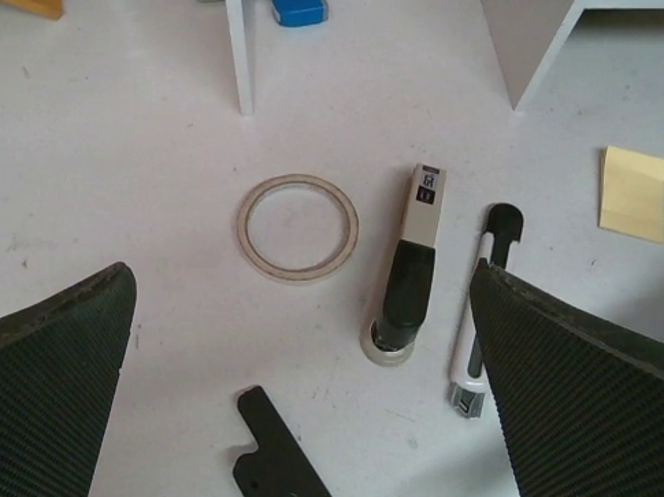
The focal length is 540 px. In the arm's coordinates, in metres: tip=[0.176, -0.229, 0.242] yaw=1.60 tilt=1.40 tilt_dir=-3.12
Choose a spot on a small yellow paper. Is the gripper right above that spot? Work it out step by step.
Small yellow paper: at (634, 177)
Spot straight below the gripper: (291, 418)
Error right in the picture ≈ 0.283 m
Error up in the picture ≈ 0.186 m
Picture right, in the arm's axes = (cos(yaw), sin(yaw)) = (cos(1.60), sin(1.60)) = (-0.029, 1.000)
Picture up, in the arm's axes = (-sin(yaw), cos(yaw)) = (-1.000, -0.029)
Move = error right × picture right + error up × picture up = 0.283 × (-0.029, 1.000) + 0.186 × (-1.000, -0.029) = (-0.194, 0.278) m
Goal = tip + move = (0.176, -0.229) + (-0.194, 0.278) = (-0.018, 0.049) m
Distance to move = √((-0.194)² + 0.278²) = 0.339 m
Lined up (within 0.02 m)? 0.339 ≥ 0.02, so no
